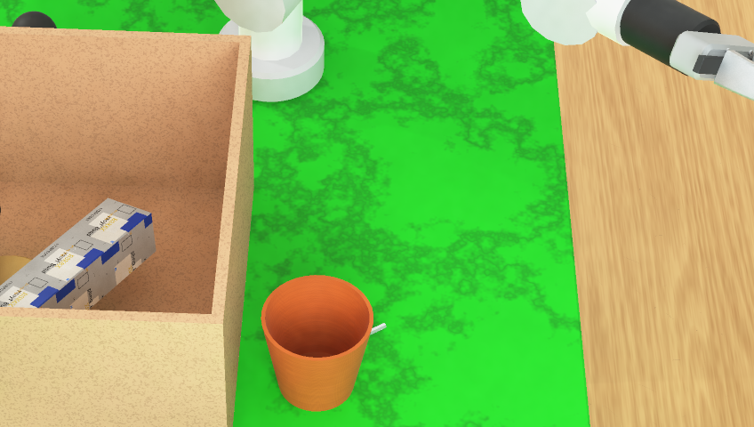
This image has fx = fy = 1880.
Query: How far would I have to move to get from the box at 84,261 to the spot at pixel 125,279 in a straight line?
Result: 0.10 metres
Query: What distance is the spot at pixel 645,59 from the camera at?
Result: 2.88 metres
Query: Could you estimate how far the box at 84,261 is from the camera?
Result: 1.44 metres
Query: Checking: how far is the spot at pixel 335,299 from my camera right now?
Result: 1.45 metres
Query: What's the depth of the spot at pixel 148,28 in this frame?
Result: 1.75 metres
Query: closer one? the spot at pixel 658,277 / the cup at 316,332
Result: The cup at 316,332
